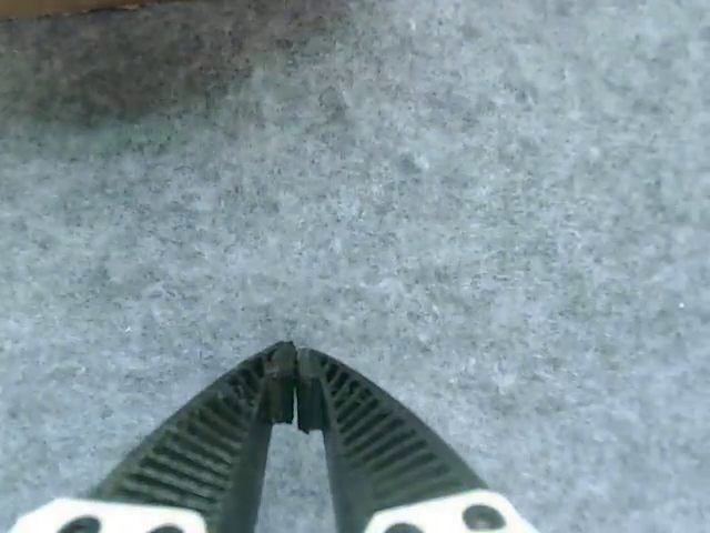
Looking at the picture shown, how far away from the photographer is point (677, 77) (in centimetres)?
15.1

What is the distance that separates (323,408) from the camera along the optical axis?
0.357ft

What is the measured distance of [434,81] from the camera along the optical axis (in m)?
0.159

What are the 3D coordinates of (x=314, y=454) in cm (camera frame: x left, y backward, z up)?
(1.4, -14.2, -5.3)

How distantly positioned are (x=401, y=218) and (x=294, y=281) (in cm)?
3.8

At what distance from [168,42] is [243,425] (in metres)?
0.134

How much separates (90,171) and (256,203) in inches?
2.25

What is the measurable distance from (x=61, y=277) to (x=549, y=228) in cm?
15.4

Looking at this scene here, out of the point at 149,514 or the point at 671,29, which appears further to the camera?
the point at 671,29

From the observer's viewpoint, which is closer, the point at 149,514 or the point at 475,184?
the point at 149,514

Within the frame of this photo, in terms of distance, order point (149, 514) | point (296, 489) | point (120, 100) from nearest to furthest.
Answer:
1. point (149, 514)
2. point (296, 489)
3. point (120, 100)

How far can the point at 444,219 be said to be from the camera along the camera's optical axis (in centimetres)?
15.4

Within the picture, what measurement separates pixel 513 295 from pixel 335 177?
66 mm

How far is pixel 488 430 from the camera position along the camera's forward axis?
0.470 ft

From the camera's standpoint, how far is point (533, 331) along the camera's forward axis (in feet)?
0.479

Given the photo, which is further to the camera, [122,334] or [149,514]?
[122,334]

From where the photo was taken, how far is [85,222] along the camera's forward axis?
163mm

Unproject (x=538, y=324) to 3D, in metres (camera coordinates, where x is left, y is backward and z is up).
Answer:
(-0.051, -0.146, -0.017)

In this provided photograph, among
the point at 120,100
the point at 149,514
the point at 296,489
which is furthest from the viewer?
the point at 120,100

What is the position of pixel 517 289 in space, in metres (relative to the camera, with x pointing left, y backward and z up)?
(-0.046, -0.148, -0.007)

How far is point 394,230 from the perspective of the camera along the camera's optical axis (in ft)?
0.507

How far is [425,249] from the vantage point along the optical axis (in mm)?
153
